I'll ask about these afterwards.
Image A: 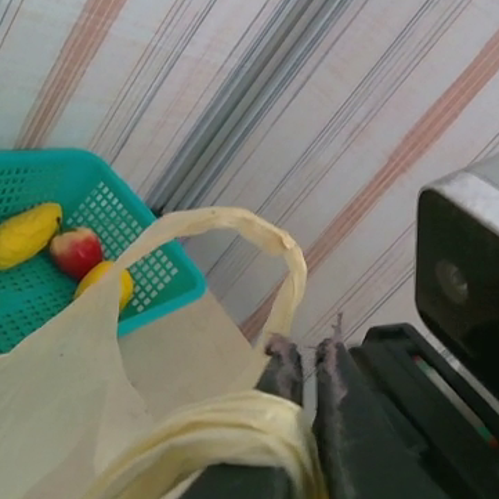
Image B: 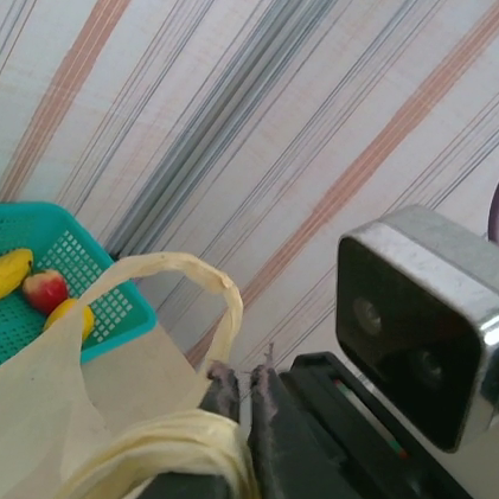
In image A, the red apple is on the left.
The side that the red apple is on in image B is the left.
